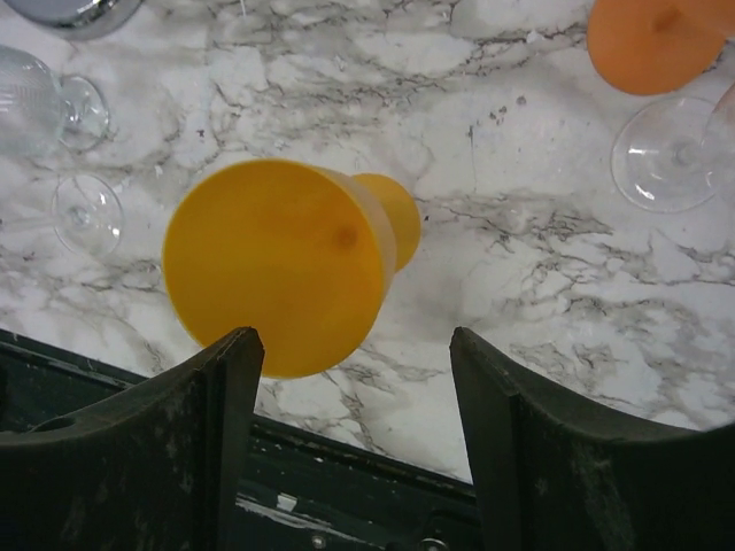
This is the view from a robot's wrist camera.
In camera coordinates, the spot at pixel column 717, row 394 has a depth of 293 mm.
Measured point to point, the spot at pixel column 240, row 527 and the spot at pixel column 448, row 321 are 264 mm apart.
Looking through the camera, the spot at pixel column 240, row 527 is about 392 mm away.
